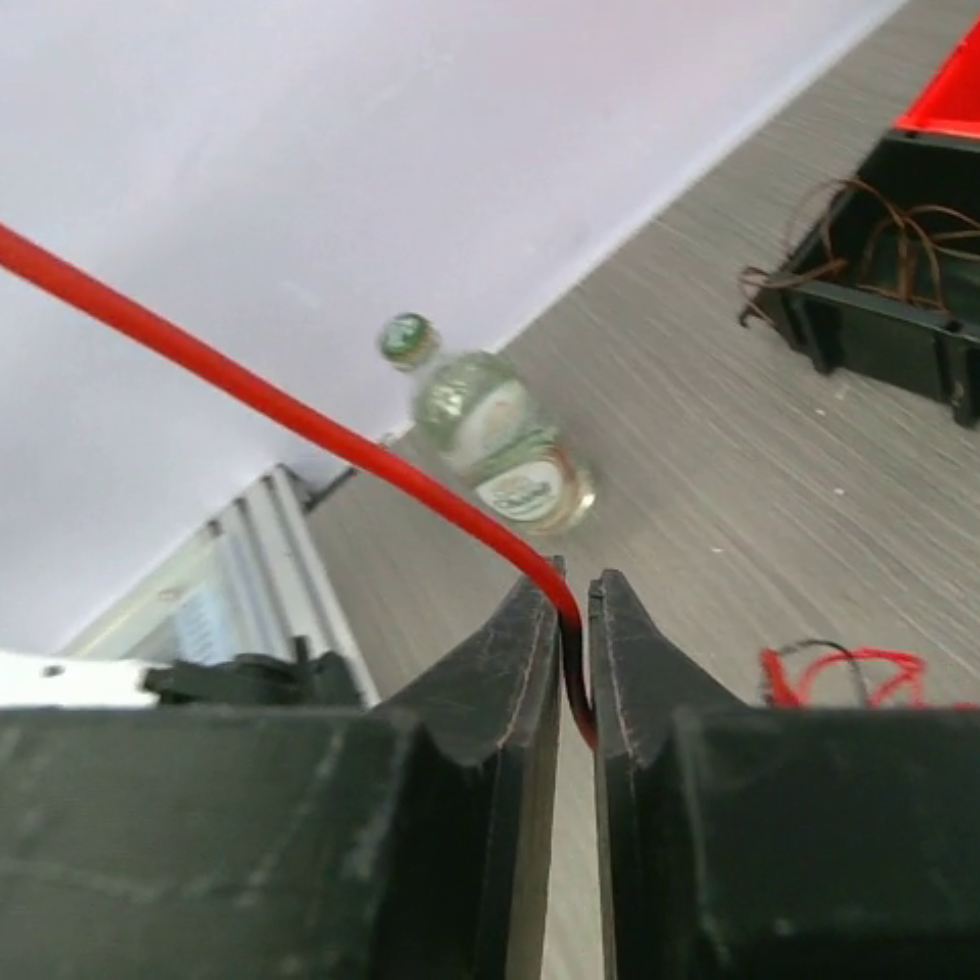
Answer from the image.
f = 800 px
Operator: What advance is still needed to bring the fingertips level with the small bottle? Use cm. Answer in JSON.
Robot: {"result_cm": 21.7}
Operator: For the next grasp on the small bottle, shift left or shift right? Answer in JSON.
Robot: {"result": "left"}
